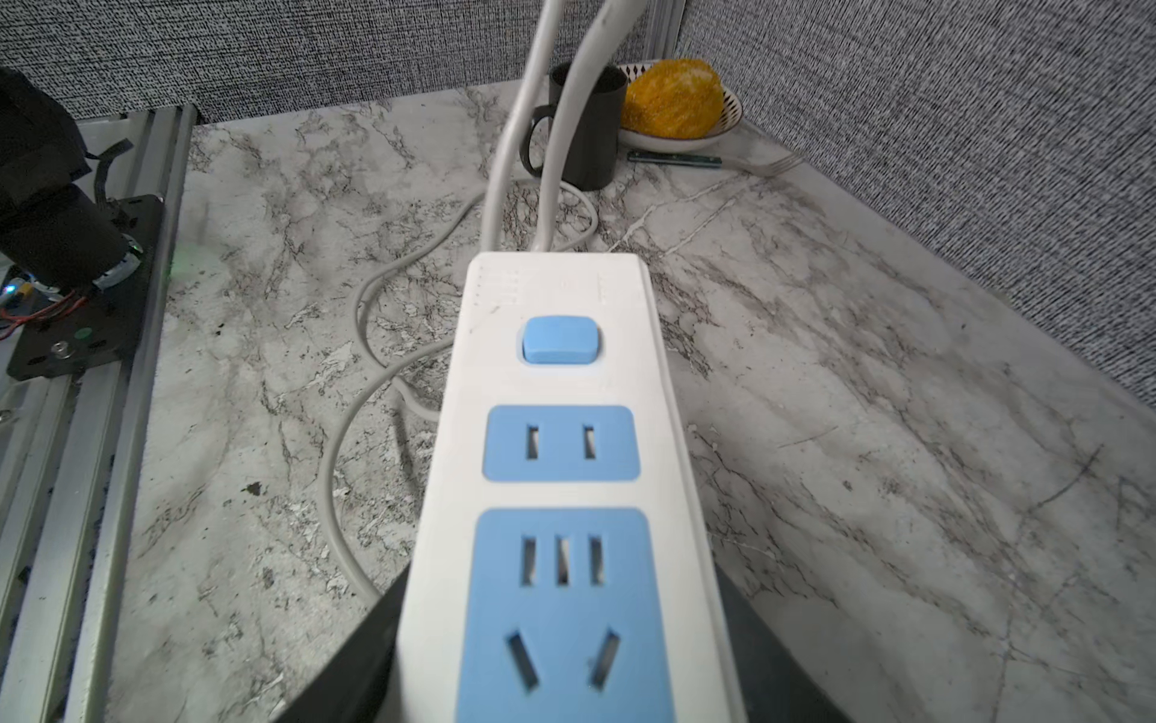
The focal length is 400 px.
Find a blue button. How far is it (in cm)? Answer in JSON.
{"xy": [560, 340], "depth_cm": 10.8}
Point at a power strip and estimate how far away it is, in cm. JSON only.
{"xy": [563, 608], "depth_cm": 7.7}
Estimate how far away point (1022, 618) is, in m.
0.238
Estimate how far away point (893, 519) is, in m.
0.269
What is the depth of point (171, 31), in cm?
50.3
